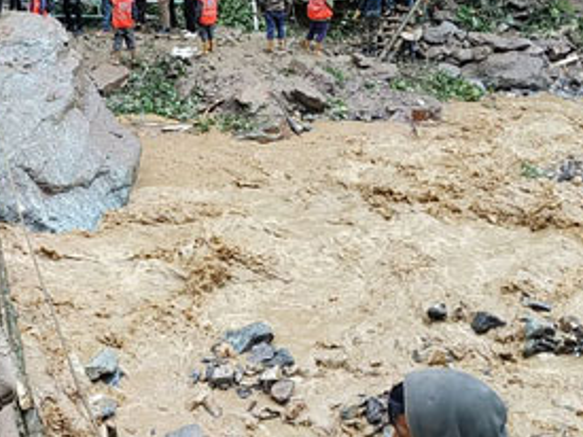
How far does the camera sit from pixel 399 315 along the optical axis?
27.6ft

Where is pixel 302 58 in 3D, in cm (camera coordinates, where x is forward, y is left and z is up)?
(1495, -16, 277)

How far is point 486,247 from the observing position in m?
10.0

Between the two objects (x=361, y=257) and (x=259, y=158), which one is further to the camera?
(x=259, y=158)

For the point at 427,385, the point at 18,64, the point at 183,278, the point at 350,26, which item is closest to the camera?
the point at 427,385

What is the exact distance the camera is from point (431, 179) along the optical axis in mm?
11647

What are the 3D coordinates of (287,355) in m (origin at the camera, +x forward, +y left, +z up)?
(7.48, 0.06, -1.16)

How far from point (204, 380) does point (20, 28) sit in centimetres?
620

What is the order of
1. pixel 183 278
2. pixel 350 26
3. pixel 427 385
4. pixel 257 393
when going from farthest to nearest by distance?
pixel 350 26, pixel 183 278, pixel 257 393, pixel 427 385

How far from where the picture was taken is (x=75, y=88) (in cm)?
1057

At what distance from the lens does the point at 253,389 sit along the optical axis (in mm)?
7013

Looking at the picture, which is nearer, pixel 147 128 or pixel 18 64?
pixel 18 64

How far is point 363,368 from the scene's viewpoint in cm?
748

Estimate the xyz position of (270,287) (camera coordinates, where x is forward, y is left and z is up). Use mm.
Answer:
(8690, 232, -682)

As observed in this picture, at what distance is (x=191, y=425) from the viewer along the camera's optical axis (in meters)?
6.31

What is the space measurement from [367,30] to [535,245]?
26.3 ft

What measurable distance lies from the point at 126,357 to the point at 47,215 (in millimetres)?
2648

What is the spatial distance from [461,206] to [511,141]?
2.92m

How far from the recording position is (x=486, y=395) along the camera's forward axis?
2039 mm

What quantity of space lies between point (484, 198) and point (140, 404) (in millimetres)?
6023

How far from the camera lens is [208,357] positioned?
736cm

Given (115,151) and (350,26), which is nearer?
(115,151)

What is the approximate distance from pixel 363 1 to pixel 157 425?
12.6m
